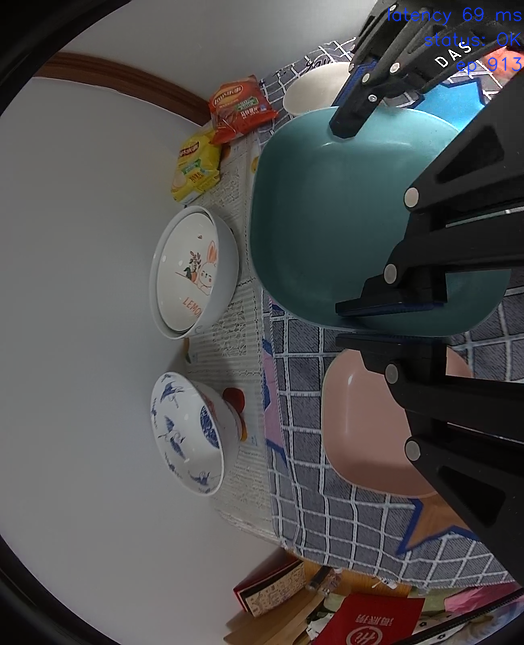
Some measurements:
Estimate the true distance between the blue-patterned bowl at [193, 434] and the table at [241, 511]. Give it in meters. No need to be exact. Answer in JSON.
{"answer_m": 0.16}
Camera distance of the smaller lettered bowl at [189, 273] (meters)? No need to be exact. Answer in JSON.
{"answer_m": 0.40}
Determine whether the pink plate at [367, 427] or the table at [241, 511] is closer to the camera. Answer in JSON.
{"answer": "pink plate"}
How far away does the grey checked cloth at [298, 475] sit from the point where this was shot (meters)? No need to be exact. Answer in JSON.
{"answer_m": 0.26}
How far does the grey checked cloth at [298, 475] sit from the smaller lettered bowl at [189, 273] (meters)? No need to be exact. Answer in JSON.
{"answer_m": 0.35}
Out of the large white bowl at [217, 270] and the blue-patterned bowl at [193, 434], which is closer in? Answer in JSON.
{"answer": "large white bowl"}
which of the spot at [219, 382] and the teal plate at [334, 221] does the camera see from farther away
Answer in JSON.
{"answer": "spot at [219, 382]"}
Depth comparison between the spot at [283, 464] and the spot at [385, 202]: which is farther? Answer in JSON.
{"answer": "spot at [283, 464]"}
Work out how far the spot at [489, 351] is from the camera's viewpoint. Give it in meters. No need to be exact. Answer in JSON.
{"answer_m": 0.16}
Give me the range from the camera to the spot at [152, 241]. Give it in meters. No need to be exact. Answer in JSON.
{"answer_m": 0.40}
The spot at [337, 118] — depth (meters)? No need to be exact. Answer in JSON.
{"answer_m": 0.11}
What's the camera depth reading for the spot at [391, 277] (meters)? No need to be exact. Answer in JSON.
{"answer_m": 0.08}
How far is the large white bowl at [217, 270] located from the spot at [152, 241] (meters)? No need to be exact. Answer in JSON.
{"answer_m": 0.23}
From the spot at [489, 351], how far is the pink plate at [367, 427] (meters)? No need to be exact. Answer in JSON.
{"answer_m": 0.14}
